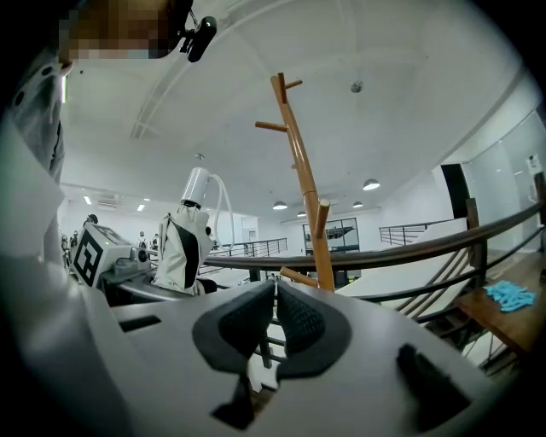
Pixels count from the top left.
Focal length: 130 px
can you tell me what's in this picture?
it's a fisheye view from a gripper in a bright white room, with a wooden coat rack standing near a curved railing, a white robot arm-like machine on the left and something blue on a wooden surface at the right.
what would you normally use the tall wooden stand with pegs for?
hanging coats and hats
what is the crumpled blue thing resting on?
a brown wooden surface
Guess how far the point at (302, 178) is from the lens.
0.27m
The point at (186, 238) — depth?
0.14m
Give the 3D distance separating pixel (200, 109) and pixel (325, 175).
4.34m
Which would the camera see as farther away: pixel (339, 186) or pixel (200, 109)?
pixel (339, 186)
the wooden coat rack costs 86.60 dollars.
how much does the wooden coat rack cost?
the wooden coat rack costs 86.60 dollars.
